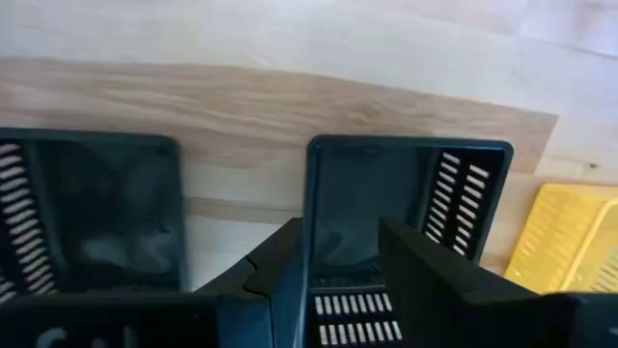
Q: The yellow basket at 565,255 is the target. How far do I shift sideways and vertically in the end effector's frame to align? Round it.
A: Right 7 inches; down 3 inches
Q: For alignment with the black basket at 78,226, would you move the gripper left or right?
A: Left
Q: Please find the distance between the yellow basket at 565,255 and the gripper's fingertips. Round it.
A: 8 inches
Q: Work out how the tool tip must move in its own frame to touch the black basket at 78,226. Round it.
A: Left 7 inches; down 2 inches; forward 3 inches
